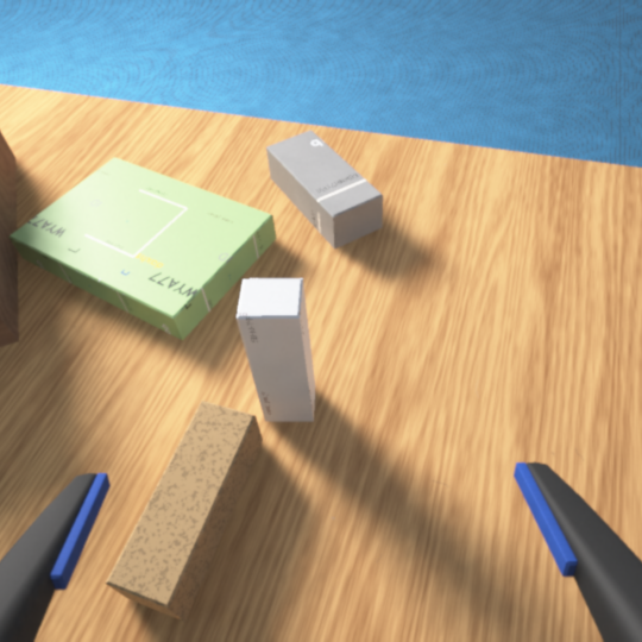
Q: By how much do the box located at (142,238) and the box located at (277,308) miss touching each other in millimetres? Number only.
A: 50
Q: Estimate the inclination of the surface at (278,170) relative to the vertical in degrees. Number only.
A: 1
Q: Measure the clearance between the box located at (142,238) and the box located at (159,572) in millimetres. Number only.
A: 49
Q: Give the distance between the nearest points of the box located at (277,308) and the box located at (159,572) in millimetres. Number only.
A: 8
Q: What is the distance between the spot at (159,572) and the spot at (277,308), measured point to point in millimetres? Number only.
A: 91
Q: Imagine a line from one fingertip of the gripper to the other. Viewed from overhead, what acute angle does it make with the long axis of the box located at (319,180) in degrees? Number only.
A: 61
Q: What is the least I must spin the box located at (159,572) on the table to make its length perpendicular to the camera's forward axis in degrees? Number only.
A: 72
